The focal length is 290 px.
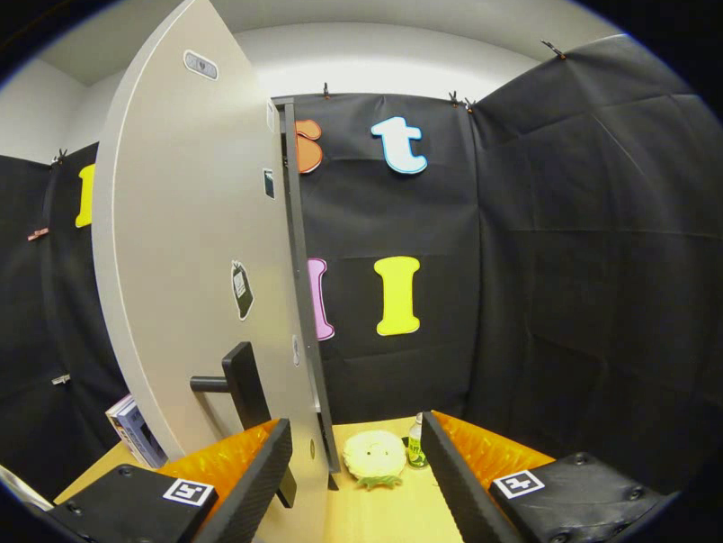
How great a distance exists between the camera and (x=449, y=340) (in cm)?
99.8

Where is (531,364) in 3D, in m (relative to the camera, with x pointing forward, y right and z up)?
(0.815, 0.567, -0.336)

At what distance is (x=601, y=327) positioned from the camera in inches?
22.69

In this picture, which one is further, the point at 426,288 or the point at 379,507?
the point at 426,288

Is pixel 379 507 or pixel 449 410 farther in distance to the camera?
pixel 449 410

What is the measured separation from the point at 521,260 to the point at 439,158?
48.6 cm

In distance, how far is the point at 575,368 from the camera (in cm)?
64.5

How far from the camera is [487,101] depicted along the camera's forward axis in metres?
0.844

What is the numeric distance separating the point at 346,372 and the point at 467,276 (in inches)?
22.54

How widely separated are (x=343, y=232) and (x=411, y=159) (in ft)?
1.245

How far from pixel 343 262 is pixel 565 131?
2.798ft

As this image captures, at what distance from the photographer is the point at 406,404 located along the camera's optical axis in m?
1.003

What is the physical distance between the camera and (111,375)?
0.771 metres

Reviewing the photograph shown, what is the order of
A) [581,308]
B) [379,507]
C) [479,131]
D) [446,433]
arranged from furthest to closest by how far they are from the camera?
1. [479,131]
2. [581,308]
3. [379,507]
4. [446,433]

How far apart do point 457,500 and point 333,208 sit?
0.944 m

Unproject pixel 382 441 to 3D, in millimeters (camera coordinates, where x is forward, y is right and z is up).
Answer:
(679, 63, -530)

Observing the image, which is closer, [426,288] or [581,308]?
[581,308]

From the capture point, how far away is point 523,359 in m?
0.844

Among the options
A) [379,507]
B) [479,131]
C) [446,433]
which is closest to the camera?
[446,433]

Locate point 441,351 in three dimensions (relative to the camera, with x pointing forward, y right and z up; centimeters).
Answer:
(99.9, 29.0, -32.6)

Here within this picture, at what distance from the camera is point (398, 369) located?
993 mm

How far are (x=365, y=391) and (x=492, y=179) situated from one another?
38.80 inches

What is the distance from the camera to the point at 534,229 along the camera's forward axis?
79.4 centimetres
